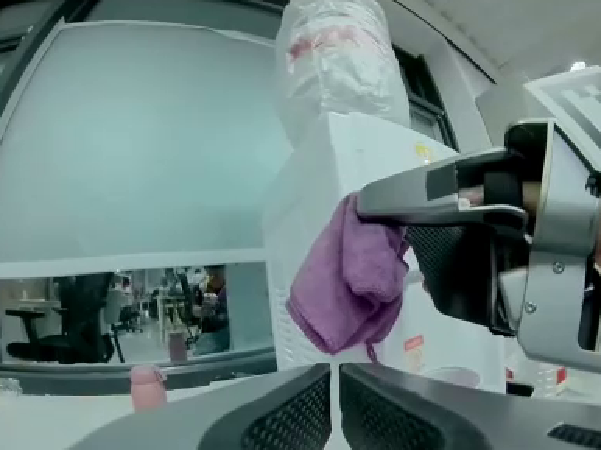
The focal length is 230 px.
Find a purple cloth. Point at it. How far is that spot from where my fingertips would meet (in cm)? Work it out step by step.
Where the fingertips would meet: at (347, 358), depth ≈ 11.0 cm
Purple cloth: at (344, 302), depth ≈ 14.9 cm
Forward = object depth - fingertip depth = 14.9 - 11.0 = 3.9 cm
Right of the fingertips ≈ 0.1 cm
Down from the fingertips ≈ -2.0 cm
Straight-line distance = √(forward² + right² + down²) = √(3.9² + 0.1² + (-2.0)²) = 4.4 cm
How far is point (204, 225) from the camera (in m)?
0.749
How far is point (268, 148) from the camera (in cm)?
92.3
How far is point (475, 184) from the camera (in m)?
0.109
